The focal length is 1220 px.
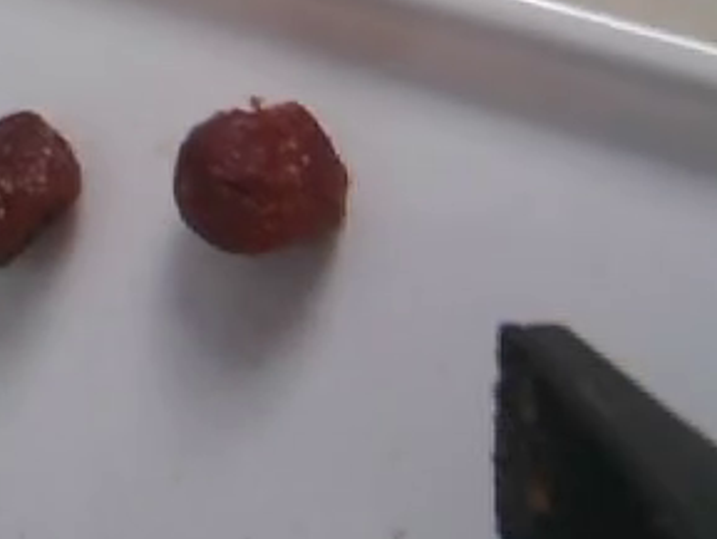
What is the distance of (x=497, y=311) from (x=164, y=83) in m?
0.07

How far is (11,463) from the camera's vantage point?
218 mm

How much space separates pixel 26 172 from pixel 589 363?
0.383ft

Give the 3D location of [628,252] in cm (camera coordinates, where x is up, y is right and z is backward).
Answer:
(0.3, 4.4, -20.8)

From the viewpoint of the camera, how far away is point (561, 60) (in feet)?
0.67

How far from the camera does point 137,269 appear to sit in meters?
0.21

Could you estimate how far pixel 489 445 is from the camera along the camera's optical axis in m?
0.21

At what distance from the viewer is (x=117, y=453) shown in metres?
0.22

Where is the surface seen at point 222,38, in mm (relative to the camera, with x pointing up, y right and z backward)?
(41, -24, -212)

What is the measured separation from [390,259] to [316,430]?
0.03 meters

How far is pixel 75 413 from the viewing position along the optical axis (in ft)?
0.71

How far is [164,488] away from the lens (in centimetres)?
21.6

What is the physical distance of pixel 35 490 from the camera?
0.22 m

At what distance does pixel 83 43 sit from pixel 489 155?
75 millimetres

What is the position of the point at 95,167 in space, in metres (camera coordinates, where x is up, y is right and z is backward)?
(0.018, -0.047, -0.215)

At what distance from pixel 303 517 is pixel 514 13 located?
9.1 cm

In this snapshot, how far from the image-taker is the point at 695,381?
0.21m

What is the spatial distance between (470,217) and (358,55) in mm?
33
